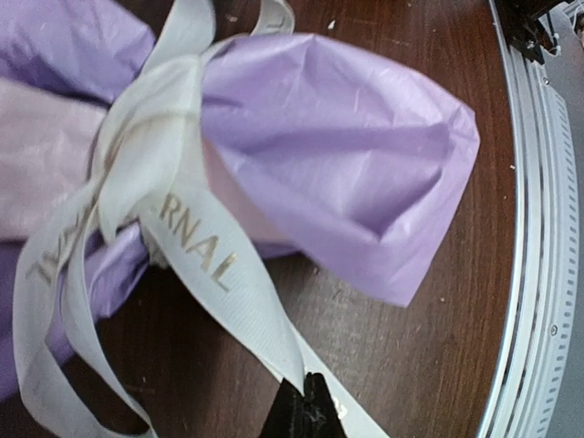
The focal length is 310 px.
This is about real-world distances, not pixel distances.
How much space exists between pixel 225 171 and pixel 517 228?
0.778ft

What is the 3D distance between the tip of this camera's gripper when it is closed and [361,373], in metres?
0.08

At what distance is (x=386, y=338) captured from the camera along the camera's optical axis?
16.5cm

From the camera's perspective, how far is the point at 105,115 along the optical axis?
0.09 metres

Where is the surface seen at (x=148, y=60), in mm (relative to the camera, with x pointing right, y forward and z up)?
(-61, 100, 67)

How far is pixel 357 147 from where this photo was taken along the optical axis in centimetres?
9.6

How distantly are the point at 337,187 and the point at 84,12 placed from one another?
128 millimetres

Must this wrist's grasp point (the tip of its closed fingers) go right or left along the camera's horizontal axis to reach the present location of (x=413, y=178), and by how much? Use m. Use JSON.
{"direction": "right", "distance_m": 0.034}

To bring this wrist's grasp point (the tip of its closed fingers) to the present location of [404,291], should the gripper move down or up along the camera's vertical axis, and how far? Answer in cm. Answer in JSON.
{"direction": "up", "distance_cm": 3.2}

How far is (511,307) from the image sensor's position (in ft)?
0.65

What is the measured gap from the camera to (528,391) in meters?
0.20

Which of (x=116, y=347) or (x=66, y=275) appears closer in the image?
(x=66, y=275)

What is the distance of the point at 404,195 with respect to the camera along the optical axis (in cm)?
8.6

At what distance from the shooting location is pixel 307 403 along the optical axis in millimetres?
74

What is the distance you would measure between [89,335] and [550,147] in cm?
38.4

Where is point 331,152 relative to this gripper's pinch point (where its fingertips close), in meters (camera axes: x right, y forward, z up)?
(0.009, 0.000, 0.076)

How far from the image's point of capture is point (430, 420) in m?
0.17

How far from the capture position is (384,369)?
0.16m

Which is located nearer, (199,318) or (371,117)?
(371,117)

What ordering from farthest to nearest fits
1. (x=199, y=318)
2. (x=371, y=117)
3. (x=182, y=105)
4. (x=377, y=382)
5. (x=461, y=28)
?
(x=461, y=28) > (x=377, y=382) > (x=199, y=318) > (x=371, y=117) > (x=182, y=105)

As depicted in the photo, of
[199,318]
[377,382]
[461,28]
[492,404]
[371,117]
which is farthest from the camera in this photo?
[461,28]

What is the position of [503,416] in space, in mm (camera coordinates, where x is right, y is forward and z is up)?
(173, 188, -160)

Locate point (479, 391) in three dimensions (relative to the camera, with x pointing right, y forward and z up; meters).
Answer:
(0.136, 0.182, -0.123)

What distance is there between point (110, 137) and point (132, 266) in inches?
1.95

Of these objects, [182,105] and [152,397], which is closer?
[182,105]

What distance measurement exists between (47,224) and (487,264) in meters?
0.25
